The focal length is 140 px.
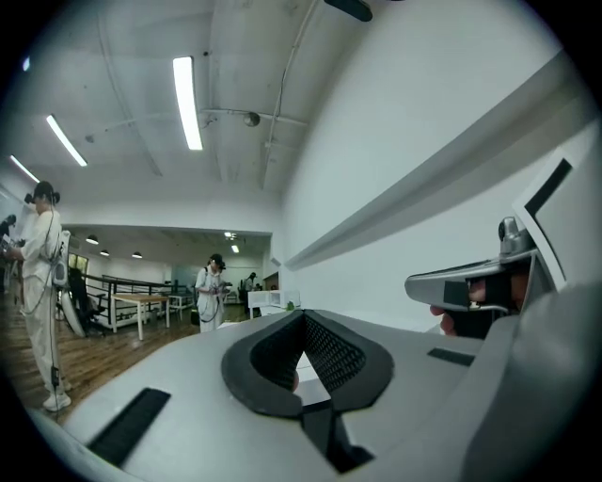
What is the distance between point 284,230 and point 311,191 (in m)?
1.250

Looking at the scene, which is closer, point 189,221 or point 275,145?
point 275,145

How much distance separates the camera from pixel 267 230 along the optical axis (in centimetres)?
270.5

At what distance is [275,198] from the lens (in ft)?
9.684

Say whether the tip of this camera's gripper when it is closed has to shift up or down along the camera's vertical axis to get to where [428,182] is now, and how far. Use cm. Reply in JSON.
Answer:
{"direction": "up", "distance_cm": 31.6}

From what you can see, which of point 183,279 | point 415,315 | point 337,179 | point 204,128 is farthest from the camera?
point 183,279

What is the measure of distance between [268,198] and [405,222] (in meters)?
2.703

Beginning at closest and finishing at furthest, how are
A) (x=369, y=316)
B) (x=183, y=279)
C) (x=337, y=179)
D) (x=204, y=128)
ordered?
(x=369, y=316), (x=337, y=179), (x=204, y=128), (x=183, y=279)

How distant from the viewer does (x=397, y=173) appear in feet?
1.668

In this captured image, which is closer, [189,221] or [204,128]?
[204,128]

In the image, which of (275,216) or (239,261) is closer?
(275,216)

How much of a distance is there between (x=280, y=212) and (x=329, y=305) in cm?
213.5

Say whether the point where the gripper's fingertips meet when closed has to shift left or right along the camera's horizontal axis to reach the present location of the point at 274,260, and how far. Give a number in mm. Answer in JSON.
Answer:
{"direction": "left", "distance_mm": 535}

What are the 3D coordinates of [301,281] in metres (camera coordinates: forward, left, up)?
(2.046, 0.008, -0.609)

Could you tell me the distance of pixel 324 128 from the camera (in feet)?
3.839

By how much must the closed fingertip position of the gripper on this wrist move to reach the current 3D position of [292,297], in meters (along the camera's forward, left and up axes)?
(1.838, 0.151, -0.767)

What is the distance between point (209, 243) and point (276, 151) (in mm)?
4373

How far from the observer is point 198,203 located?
2372 millimetres

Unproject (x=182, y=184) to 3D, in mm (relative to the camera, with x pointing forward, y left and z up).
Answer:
(2344, 2482, 1163)

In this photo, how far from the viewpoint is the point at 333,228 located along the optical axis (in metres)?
1.001

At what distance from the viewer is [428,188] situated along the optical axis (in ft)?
1.655

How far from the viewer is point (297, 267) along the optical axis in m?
2.249

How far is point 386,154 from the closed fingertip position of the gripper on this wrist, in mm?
747

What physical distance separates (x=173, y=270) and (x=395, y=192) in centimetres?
619.4

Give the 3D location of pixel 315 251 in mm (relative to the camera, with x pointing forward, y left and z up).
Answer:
(1620, -155, -139)

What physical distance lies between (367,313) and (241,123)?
2.578m

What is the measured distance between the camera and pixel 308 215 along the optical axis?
1476 millimetres
